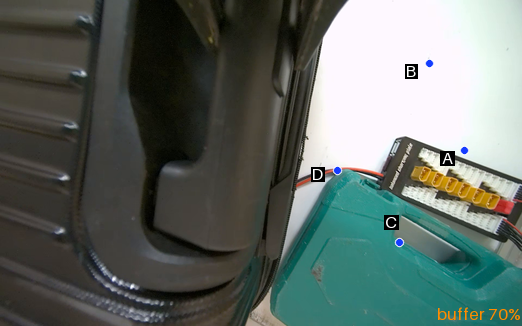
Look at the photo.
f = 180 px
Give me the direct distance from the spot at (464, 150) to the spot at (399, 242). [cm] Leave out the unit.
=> 13.6
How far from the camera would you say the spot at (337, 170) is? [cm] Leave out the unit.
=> 24.5
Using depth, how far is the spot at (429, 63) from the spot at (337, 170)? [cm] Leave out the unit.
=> 16.7
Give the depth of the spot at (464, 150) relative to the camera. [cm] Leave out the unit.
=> 22.1
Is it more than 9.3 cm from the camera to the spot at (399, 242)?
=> Yes.
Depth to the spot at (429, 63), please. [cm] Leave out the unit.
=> 22.8
